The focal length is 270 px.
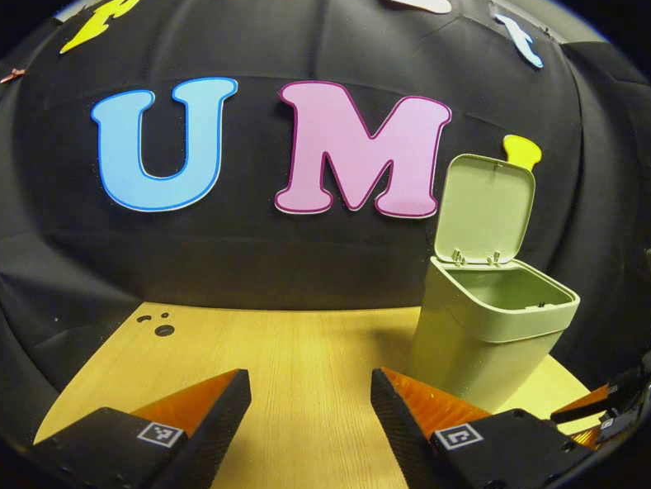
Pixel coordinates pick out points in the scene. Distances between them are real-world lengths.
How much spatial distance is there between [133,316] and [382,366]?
65.1 cm

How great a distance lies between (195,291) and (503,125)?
0.914 meters

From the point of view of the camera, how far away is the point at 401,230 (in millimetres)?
568

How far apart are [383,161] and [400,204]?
11.0cm

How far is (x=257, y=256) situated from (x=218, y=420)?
0.506 metres

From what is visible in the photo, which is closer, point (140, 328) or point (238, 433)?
point (238, 433)

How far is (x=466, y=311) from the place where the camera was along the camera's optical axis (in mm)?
264

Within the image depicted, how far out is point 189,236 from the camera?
531 mm

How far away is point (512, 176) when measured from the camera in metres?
0.354

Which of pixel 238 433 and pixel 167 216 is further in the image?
pixel 167 216

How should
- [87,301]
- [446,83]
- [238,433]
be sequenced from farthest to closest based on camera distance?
[87,301] → [446,83] → [238,433]

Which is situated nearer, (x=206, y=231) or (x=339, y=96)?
(x=339, y=96)

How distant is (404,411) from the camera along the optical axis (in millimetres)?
90

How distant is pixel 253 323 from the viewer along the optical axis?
60.5 centimetres

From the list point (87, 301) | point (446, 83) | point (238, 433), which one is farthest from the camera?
point (87, 301)

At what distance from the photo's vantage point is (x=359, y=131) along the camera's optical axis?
46.3cm

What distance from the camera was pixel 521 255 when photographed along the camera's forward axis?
25.87 inches

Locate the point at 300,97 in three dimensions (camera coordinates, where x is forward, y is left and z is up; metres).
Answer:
(0.421, 0.041, 0.313)

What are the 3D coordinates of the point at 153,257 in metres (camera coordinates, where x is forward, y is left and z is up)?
(0.546, 0.420, -0.031)

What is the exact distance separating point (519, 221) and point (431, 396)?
1.425ft

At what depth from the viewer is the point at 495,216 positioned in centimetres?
38.3

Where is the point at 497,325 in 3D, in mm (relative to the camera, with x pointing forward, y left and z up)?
(225, -185, -93)

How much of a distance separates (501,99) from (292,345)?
0.835 meters
